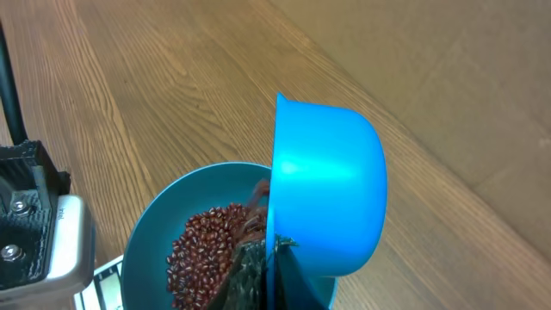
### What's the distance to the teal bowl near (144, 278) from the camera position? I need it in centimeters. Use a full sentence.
Relative to the camera, the teal bowl near (144, 278) sits at a depth of 23.0 cm.

